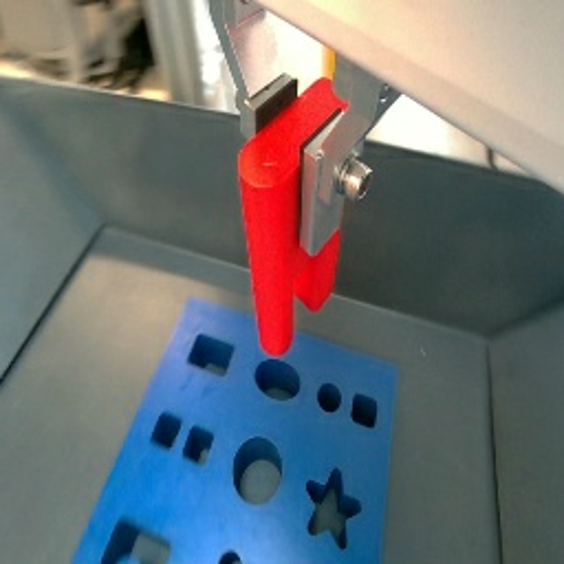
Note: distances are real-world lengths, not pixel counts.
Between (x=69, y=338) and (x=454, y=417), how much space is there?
0.45 metres

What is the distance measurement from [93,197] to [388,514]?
475 millimetres

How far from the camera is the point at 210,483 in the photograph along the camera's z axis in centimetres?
29.0

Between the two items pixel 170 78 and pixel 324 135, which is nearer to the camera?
pixel 324 135

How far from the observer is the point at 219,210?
1.420 ft

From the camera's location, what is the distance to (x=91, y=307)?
17.38 inches

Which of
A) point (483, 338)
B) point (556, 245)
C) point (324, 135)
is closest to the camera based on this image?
point (324, 135)

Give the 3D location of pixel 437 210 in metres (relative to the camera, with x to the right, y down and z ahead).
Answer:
(0.166, -0.055, 0.350)

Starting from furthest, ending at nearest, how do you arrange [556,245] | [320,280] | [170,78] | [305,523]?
[170,78], [556,245], [305,523], [320,280]

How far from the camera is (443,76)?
0.209 ft

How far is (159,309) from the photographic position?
437mm

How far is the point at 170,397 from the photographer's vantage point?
327mm

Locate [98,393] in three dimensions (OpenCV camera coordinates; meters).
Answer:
(-0.200, 0.094, 0.385)

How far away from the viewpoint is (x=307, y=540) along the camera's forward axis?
0.879 feet

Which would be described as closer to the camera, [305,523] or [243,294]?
[305,523]

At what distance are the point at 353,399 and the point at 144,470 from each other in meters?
0.20

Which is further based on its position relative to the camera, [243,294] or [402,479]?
[243,294]

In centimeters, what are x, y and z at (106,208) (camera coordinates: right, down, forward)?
(-24.3, -7.9, 49.1)

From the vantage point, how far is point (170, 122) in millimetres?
386

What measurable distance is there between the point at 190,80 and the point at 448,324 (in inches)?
15.40

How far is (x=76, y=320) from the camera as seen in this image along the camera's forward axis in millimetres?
432

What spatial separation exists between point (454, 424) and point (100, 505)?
0.34m

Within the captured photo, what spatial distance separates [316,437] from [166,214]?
29.5cm
